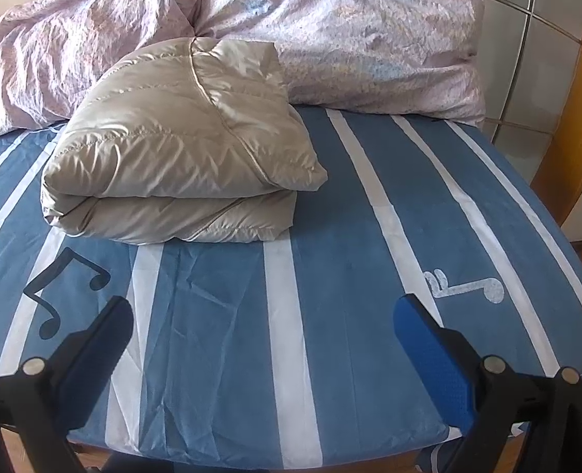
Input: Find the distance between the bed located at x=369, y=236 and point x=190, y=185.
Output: about 19.7 centimeters
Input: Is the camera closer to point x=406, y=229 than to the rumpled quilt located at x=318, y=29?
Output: yes
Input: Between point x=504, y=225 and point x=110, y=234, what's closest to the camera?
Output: point x=110, y=234
